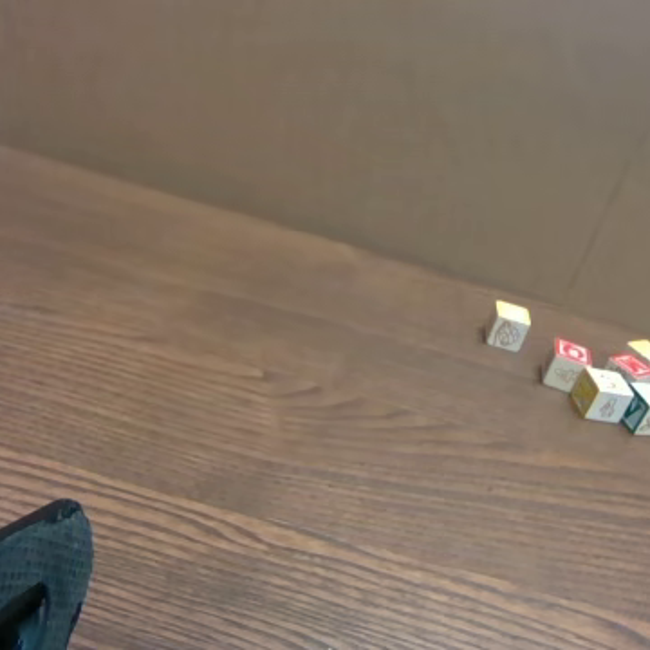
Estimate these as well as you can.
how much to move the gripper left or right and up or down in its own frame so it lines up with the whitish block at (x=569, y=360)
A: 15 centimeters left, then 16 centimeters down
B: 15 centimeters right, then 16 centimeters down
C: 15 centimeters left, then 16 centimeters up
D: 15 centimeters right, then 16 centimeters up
B

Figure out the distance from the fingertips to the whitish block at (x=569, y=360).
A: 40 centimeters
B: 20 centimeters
A

